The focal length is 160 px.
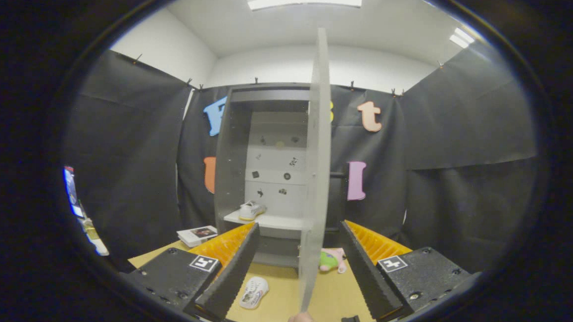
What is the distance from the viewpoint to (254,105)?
0.74m

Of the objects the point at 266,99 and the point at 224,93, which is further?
the point at 224,93

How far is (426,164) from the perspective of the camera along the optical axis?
67.3 cm

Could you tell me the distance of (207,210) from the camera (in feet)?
3.48

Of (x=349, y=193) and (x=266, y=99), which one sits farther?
(x=349, y=193)

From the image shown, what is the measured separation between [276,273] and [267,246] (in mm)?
190

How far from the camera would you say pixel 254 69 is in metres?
1.41

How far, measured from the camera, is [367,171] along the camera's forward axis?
0.97m

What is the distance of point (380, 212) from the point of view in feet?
3.03

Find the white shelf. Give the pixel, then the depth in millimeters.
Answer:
(278, 221), 639 millimeters

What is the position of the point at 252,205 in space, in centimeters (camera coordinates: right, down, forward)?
(-15.4, 22.5, 67.0)

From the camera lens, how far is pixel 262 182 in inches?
33.47

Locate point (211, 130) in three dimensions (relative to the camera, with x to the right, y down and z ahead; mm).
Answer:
(-599, -277, 1148)

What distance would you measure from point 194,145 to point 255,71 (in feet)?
3.43

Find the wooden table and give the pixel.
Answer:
(278, 310)

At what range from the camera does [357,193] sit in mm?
988

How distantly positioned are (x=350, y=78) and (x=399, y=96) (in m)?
0.47

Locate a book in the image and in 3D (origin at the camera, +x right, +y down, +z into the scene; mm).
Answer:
[198, 235], at (-529, 494, 727)

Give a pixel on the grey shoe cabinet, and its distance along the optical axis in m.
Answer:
(232, 154), 0.720 m

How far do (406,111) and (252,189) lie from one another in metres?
1.19

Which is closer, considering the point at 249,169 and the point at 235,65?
the point at 249,169
